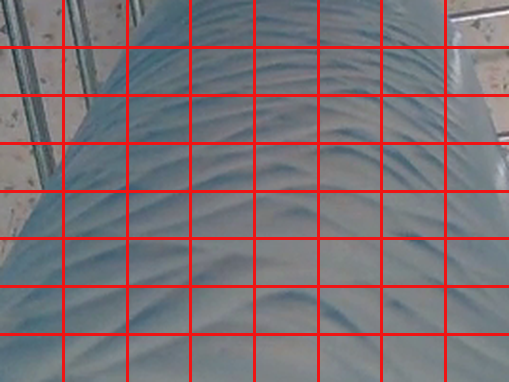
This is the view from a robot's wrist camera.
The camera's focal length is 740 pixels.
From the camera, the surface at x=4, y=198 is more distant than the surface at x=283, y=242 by 16 centimetres.
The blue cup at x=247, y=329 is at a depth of 6 centimetres.
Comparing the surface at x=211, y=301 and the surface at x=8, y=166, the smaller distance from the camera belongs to the surface at x=211, y=301.
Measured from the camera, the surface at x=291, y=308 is 7 centimetres away.
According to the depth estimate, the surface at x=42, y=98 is 22 centimetres from the camera.
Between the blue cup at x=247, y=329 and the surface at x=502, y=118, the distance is 17 centimetres.
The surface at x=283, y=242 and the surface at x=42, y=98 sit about 17 centimetres from each other.
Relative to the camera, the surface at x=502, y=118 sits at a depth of 21 centimetres.
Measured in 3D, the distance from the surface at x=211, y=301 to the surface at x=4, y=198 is 18 centimetres.
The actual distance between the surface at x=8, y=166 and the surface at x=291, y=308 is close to 18 centimetres.
